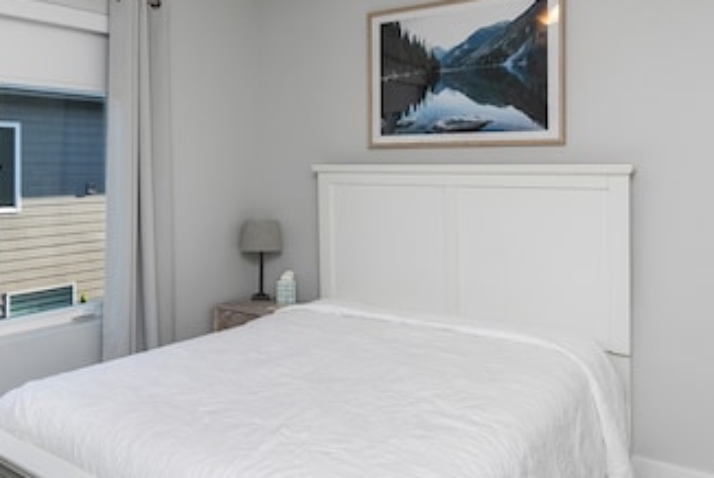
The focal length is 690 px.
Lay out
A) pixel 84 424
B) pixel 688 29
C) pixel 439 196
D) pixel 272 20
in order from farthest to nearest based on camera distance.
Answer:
pixel 272 20 > pixel 439 196 > pixel 688 29 > pixel 84 424

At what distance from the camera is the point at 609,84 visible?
127 inches

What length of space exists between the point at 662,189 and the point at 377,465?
78.0 inches

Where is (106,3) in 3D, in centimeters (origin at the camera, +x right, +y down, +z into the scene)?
(-128, -120, 331)

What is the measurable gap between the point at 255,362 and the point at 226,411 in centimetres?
51

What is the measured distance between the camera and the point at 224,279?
4193 mm

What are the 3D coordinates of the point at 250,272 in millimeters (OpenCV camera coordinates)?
(-686, 209, 4383)

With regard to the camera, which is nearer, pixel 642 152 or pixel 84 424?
pixel 84 424

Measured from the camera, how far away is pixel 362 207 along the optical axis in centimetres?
382

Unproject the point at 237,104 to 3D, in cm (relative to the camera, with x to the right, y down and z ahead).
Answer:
(-75, -84, 417)

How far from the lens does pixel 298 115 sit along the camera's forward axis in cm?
416

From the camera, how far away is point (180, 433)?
1976mm

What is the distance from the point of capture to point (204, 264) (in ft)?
13.3

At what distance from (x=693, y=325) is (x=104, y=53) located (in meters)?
3.00

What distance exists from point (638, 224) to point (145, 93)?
7.86 ft

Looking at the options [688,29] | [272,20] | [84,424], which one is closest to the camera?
[84,424]

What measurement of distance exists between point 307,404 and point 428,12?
227 cm

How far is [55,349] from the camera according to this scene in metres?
3.27

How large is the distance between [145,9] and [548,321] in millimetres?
2475

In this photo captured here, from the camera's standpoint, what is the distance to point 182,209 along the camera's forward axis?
387 cm

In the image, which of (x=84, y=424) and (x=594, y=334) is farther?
(x=594, y=334)

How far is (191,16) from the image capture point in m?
3.82

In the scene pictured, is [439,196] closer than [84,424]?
No
